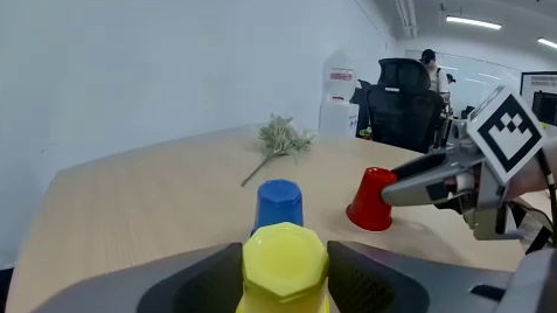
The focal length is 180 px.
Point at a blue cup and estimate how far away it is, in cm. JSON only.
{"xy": [278, 204], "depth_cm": 17.3}
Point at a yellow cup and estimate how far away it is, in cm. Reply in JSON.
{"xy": [283, 289], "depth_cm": 7.3}
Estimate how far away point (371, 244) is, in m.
0.210
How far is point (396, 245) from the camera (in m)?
0.205
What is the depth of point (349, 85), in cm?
152.2
